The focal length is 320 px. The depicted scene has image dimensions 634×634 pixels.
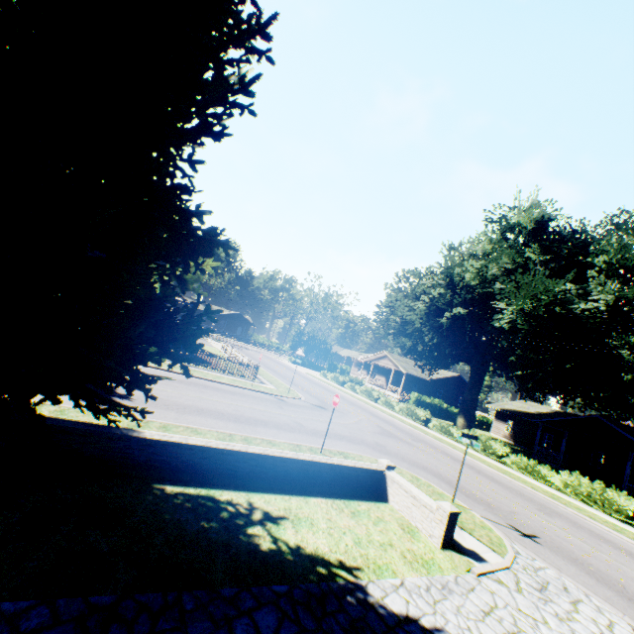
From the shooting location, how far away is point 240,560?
543 centimetres

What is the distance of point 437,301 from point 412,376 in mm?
24957

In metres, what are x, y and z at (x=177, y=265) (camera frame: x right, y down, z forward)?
(-3.25, -1.19, 7.39)

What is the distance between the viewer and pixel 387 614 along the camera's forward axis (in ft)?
17.3

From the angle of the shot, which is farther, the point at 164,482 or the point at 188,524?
the point at 164,482

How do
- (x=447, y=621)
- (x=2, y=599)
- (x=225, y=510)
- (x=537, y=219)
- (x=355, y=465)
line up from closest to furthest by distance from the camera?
(x=2, y=599)
(x=447, y=621)
(x=225, y=510)
(x=355, y=465)
(x=537, y=219)

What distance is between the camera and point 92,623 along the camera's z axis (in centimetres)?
369

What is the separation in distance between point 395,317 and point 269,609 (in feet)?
105

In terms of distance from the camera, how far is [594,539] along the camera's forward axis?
12570 mm

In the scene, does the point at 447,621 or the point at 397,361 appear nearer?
the point at 447,621

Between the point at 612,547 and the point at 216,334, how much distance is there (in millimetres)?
66304

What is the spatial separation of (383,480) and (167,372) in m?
13.3

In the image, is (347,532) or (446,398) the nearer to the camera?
(347,532)

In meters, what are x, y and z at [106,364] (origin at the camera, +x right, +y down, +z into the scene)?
(-2.71, 0.61, 4.08)

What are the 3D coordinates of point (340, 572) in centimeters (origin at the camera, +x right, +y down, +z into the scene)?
(44, 477, 593)

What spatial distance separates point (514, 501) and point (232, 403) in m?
13.7

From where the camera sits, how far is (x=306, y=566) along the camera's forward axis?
5.80 m

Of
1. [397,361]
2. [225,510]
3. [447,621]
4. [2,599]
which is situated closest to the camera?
[2,599]

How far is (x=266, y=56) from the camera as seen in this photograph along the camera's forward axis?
264 inches

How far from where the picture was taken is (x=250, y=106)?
22.2 ft

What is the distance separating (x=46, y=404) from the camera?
8.76 metres

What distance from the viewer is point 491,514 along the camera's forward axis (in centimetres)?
1160

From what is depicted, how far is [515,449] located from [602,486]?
60.4 feet
